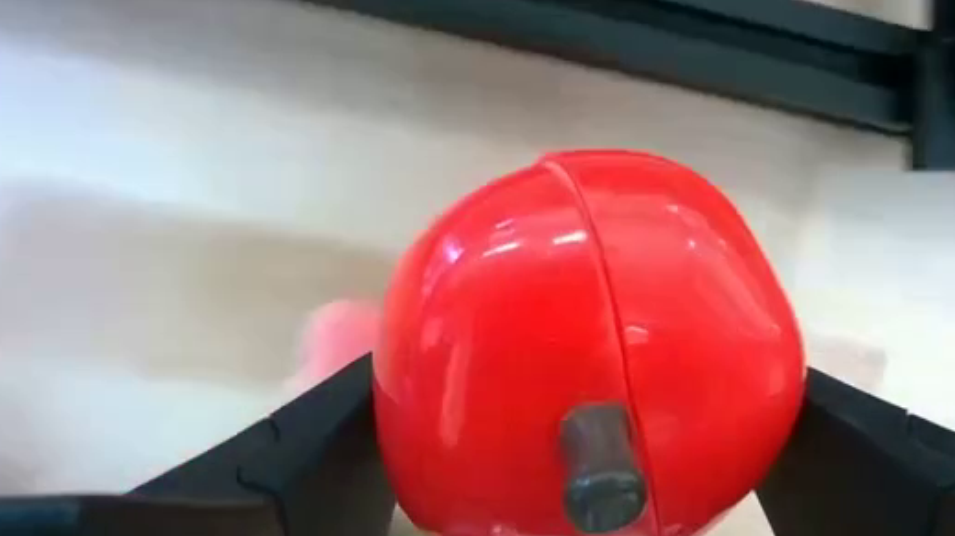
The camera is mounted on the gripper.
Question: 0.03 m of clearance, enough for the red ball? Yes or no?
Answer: No.

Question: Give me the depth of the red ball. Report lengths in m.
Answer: 0.068 m.

